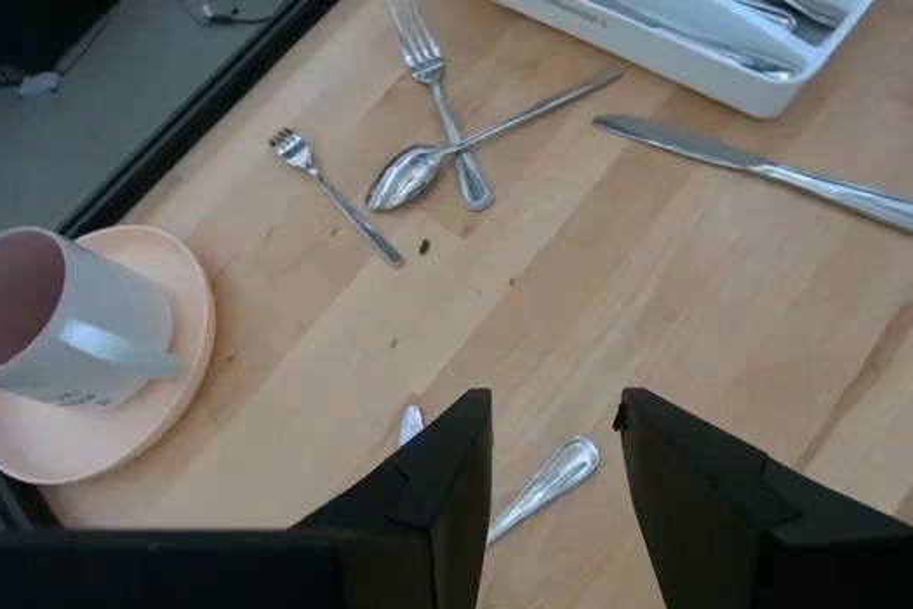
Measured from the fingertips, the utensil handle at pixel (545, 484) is 21 cm away.
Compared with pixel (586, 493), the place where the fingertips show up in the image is higher.
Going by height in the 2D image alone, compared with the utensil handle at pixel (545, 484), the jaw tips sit higher.
